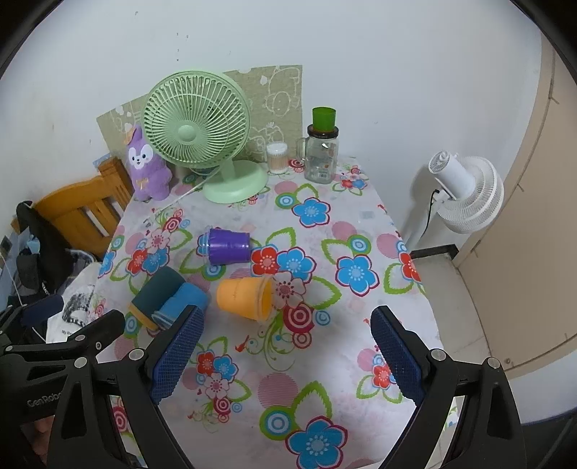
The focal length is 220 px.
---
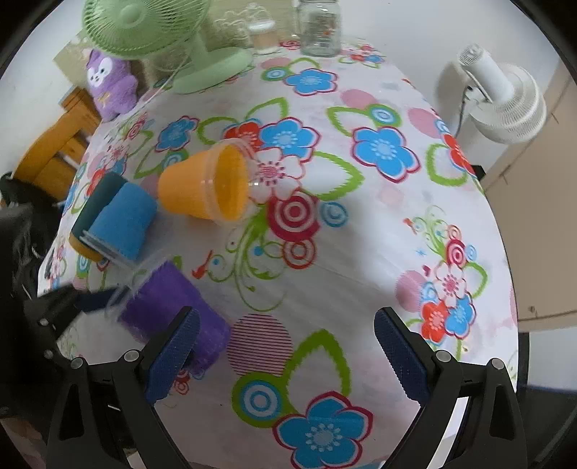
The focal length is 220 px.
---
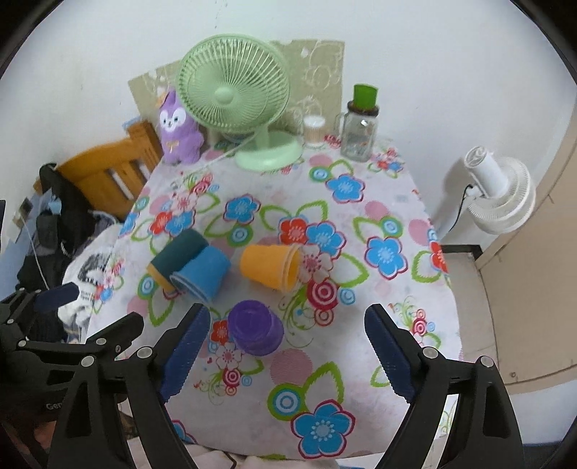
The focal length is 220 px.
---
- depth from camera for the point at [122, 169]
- Approximately 619 mm.
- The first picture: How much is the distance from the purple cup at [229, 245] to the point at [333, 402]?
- Approximately 301 mm.
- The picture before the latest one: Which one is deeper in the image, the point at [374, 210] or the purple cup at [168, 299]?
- The point at [374, 210].
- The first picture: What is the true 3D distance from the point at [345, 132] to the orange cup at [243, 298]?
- Approximately 548 mm.
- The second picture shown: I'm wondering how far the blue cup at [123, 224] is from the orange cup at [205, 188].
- Approximately 105 mm.
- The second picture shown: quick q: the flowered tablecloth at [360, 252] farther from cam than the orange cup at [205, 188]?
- Yep.
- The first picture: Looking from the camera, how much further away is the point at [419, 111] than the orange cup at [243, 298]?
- Approximately 212 mm.
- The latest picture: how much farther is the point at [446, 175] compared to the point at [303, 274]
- Approximately 297 mm.
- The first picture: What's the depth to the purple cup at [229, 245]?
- Approximately 370 mm.
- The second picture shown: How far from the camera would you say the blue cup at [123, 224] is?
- Approximately 175 mm.
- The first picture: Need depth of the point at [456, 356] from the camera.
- Approximately 866 mm.
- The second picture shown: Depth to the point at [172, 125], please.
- Approximately 285 mm.
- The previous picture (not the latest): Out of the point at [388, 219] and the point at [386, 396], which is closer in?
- The point at [386, 396].
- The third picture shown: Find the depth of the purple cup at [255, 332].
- Approximately 235 mm.
